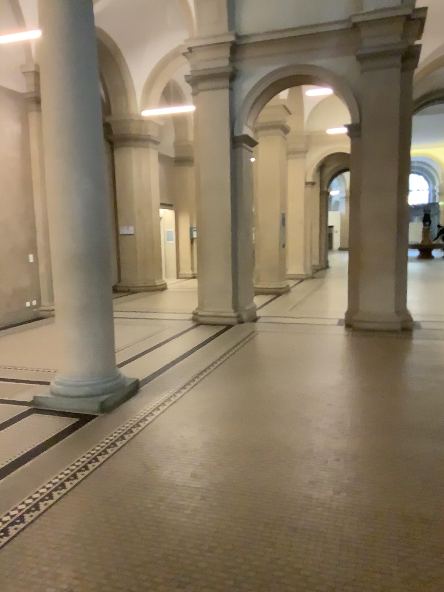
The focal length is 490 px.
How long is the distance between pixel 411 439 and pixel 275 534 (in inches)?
61.2

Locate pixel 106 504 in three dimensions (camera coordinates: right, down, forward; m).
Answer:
(-0.66, 1.24, 2.81)

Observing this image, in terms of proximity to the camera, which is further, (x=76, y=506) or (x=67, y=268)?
(x=67, y=268)

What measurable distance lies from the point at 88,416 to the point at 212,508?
5.94 feet

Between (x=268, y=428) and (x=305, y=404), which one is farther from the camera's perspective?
(x=305, y=404)

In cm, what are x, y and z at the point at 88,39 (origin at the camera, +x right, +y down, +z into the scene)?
(-115, -215, 418)

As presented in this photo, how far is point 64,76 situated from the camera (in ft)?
13.8

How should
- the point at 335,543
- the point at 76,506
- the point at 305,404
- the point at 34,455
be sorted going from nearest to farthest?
1. the point at 335,543
2. the point at 76,506
3. the point at 34,455
4. the point at 305,404

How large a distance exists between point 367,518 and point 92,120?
12.2 ft

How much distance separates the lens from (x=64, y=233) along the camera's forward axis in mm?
4367

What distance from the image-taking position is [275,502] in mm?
2801

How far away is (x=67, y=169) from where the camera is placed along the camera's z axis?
428 centimetres

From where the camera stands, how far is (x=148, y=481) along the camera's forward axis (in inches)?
120

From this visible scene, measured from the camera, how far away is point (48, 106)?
4.31m

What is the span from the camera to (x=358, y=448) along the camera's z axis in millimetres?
3447

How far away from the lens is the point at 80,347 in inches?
177

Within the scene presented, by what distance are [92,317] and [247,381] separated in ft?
5.54

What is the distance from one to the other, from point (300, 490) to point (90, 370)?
239cm

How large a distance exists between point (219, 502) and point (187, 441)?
0.85 meters

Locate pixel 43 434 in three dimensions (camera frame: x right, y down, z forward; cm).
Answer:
(-138, 113, 379)

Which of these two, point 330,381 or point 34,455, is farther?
point 330,381

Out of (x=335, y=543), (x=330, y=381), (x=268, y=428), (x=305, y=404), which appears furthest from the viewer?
(x=330, y=381)

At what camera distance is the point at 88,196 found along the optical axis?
14.2 feet
